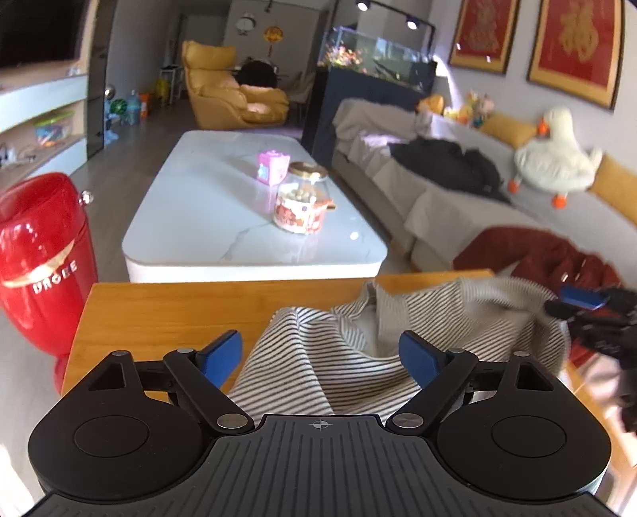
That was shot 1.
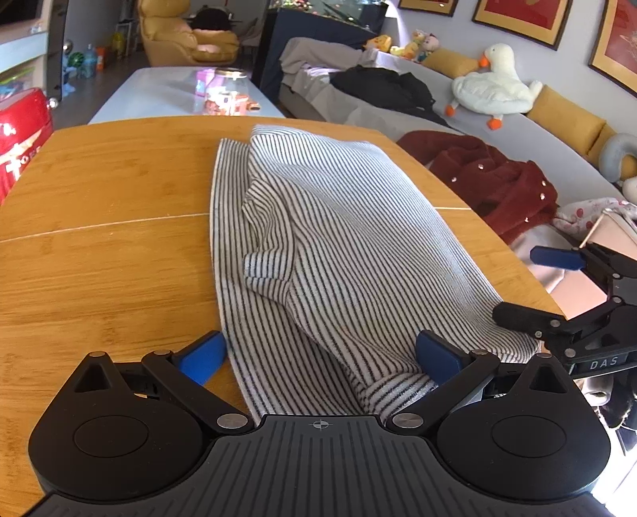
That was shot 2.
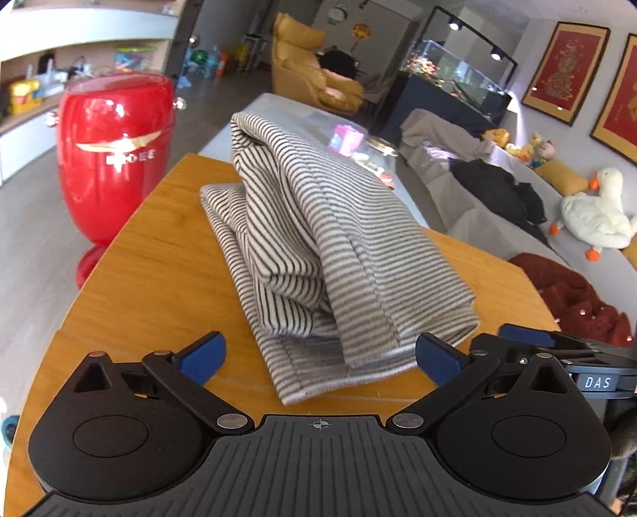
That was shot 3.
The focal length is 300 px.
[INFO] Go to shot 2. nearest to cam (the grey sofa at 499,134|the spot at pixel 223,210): the spot at pixel 223,210
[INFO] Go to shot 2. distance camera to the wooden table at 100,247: 17 centimetres
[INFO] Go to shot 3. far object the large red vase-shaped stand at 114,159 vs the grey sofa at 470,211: the grey sofa
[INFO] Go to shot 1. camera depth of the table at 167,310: 26 centimetres
